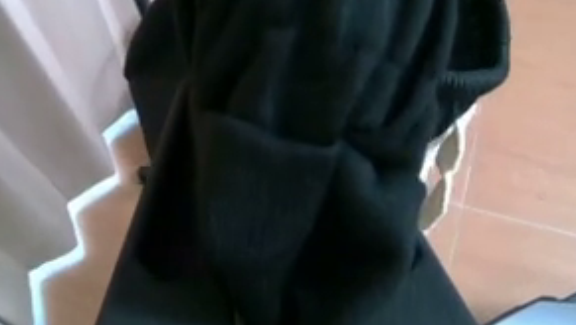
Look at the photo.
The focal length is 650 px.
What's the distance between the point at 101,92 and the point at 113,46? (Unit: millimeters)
roughly 120 millimeters
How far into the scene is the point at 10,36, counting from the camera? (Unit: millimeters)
roughly 1049 millimeters
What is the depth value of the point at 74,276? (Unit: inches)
roughly 56.4 inches
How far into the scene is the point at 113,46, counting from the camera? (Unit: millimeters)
roughly 1427 millimeters
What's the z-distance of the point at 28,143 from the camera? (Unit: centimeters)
roughly 126.5 centimeters
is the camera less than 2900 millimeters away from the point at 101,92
yep
